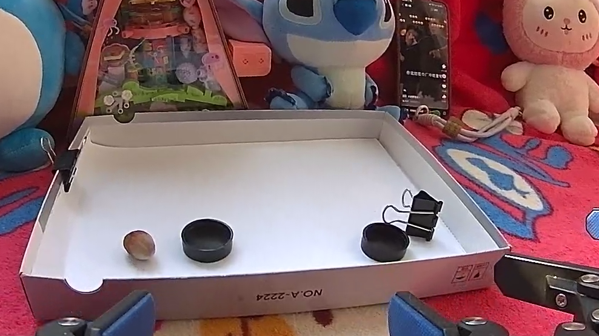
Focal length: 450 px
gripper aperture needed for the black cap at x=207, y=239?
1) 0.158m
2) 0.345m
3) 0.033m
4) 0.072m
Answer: 3
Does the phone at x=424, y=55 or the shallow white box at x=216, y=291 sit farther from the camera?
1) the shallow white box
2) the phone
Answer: 2
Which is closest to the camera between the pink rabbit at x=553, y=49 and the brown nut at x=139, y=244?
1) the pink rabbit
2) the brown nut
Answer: 2
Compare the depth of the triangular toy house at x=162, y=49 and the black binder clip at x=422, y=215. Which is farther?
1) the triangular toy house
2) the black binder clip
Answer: 1
